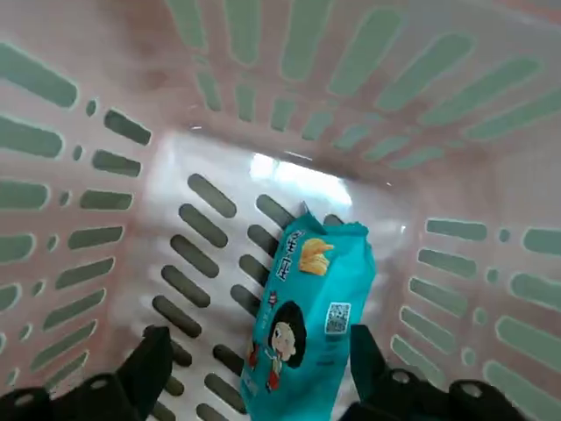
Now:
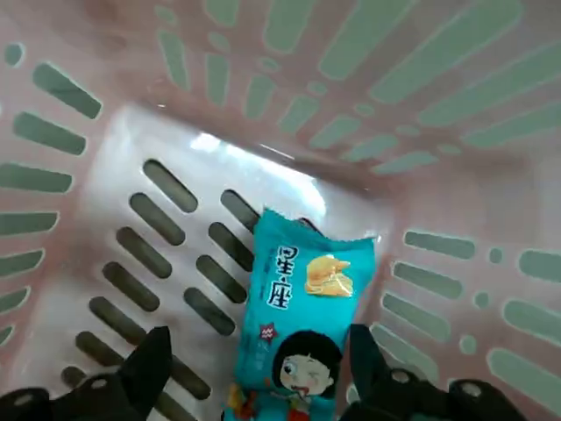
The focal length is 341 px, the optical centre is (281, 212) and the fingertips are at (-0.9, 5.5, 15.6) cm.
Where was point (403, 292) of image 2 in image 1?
[427, 275]
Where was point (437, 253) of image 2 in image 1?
[455, 237]
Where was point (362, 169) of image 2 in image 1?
[383, 167]
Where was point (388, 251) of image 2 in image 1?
[412, 239]
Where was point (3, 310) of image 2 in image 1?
[89, 308]
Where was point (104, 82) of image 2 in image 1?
[151, 113]
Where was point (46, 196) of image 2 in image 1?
[114, 213]
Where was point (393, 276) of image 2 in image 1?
[417, 262]
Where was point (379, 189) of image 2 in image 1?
[401, 183]
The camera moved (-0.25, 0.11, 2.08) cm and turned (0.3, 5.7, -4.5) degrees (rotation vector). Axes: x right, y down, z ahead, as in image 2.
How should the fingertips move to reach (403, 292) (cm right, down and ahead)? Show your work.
In image 1: (427, 275)
Lens distortion: small
With the camera's turn undone = (427, 275) rotated by (-0.3, -5.7, 4.5) degrees = (383, 284)
Shift in x = 383 − 403 = -20 px
Pixels from centre = 383 − 281 = 102 px
Depth = (focal length × move right − pixels from centre × move ahead) ÷ shift = (341 × (-0.25) − 102 × 2.08) ÷ (-20) = (-85.25 − 212.16) ÷ (-20) = -297.41 ÷ (-20) = 14.9 cm
Right of the camera = (x − centre x) × depth ÷ focal length = (403 − 281) × 14.9 ÷ 341 = 5.3 cm
Down from the camera = (y − centre y) × depth ÷ focal length = (292 − 212) × 14.9 ÷ 341 = 3.5 cm
Offset = (right, down, depth) − fingertips = (5.3, 3.5, 14.9) − (-0.9, 5.5, 15.6) = (6.2, -2.0, -0.7) cm
Would closing now pinch that exact spot? no
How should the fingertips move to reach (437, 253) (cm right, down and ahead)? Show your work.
In image 1: (455, 237)
Lens distortion: small
With the camera's turn undone = (455, 237) rotated by (-0.3, -5.7, 4.5) degrees = (412, 249)
Shift in x = 412 − 437 = -25 px
Pixels from centre = 412 − 281 = 131 px
Depth = (focal length × move right − pixels from centre × move ahead) ÷ shift = (341 × (-0.25) − 131 × 2.08) ÷ (-25) = (-85.25 − 272.48) ÷ (-25) = -357.73 ÷ (-25) = 14.3 cm
Right of the camera = (x − centre x) × depth ÷ focal length = (437 − 281) × 14.3 ÷ 341 = 6.5 cm
Down from the camera = (y − centre y) × depth ÷ focal length = (253 − 212) × 14.3 ÷ 341 = 1.7 cm
Offset = (right, down, depth) − fingertips = (6.5, 1.7, 14.3) − (-0.9, 5.5, 15.6) = (7.4, -3.8, -1.3) cm
Would closing now pinch that exact spot? no
